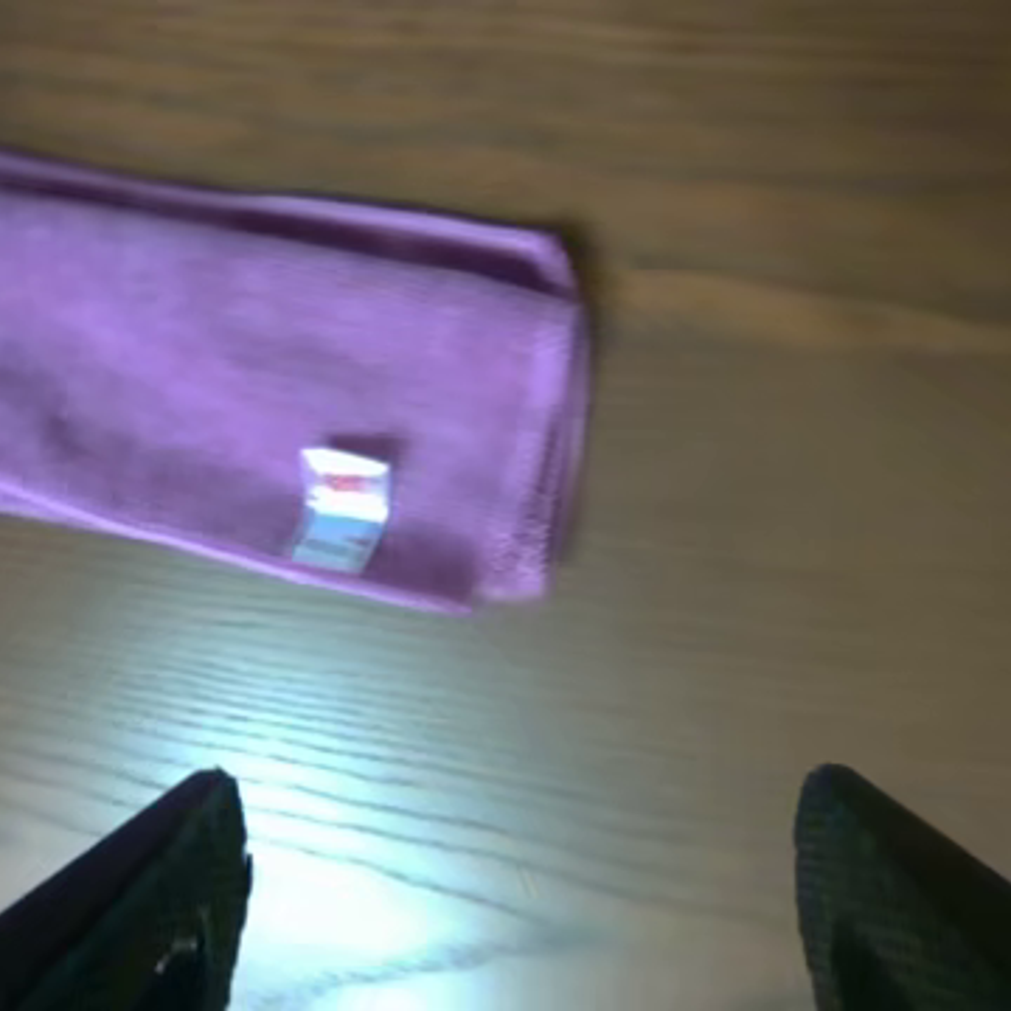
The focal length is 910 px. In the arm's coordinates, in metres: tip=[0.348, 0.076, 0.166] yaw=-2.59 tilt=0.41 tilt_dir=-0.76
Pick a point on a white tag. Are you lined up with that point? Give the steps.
White tag: at (344, 478)
Going straight down, the gripper lands at: (579, 602)
Gap right in the image ≈ -0.071 m
Gap up in the image ≈ 0.037 m
Image right, in the arm's axes = (cos(yaw), sin(yaw)) = (cos(-2.59), sin(-2.59)) = (-0.852, -0.524)
Image up, in the arm's axes = (-sin(yaw), cos(yaw)) = (0.524, -0.852)
Move = gap right × image right + gap up × image up = -0.071 × (-0.852, -0.524) + 0.037 × (0.524, -0.852) = (0.080, 0.006) m
Target = tip + move = (0.348, 0.076) + (0.080, 0.006) = (0.428, 0.082) m
Length of the move = √(0.080² + 0.006²) = 0.080 m
Lined up (within 0.02 m)? 0.080 ≥ 0.02, so no
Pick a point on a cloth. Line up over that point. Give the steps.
Cloth: at (51, 341)
Going straight down, the gripper lands at: (579, 602)
Gap right in the image ≈ -0.167 m
Gap up in the image ≈ 0.080 m
Image right, in the arm's axes = (cos(yaw), sin(yaw)) = (cos(-2.59), sin(-2.59)) = (-0.852, -0.524)
Image up, in the arm's axes = (-sin(yaw), cos(yaw)) = (0.524, -0.852)
Move = gap right × image right + gap up × image up = -0.167 × (-0.852, -0.524) + 0.080 × (0.524, -0.852) = (0.184, 0.019) m
Target = tip + move = (0.348, 0.076) + (0.184, 0.019) = (0.532, 0.095) m
Length of the move = √(0.184² + 0.019²) = 0.185 m
Lined up before the move (within 0.02 m)? 0.185 ≥ 0.02, so no
